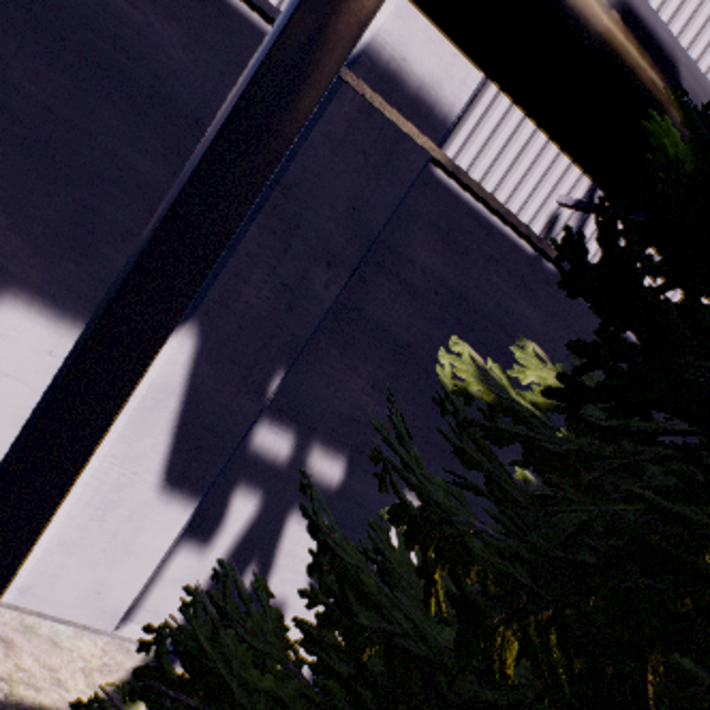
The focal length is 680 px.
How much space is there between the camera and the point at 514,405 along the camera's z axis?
137 inches

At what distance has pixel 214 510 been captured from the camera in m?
6.29

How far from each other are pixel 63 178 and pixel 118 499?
8.37ft

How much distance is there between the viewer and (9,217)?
16.5 feet

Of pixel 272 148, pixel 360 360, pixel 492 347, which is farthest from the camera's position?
pixel 492 347

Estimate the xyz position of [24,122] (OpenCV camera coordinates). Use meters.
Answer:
(-2.25, -1.58, 4.87)

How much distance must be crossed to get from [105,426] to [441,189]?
4579 mm

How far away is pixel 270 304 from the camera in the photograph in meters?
5.61

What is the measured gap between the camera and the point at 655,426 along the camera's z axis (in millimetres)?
3102

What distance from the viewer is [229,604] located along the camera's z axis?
337 centimetres

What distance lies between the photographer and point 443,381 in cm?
329

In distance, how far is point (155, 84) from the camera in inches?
198

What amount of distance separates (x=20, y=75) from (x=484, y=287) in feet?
13.2

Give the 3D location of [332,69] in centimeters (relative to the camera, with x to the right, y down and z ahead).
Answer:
(-5, -75, 184)

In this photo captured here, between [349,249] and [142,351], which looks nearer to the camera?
[142,351]

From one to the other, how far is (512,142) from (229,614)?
4.60 metres

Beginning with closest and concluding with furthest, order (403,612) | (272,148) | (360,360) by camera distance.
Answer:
(272,148)
(403,612)
(360,360)

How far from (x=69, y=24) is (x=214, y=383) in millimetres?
2719

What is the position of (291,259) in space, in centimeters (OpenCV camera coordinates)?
(-49, -75, 554)

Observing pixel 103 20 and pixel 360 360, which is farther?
pixel 360 360

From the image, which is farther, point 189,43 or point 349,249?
point 349,249

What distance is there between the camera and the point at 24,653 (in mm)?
5412

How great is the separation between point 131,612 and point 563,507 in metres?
4.88
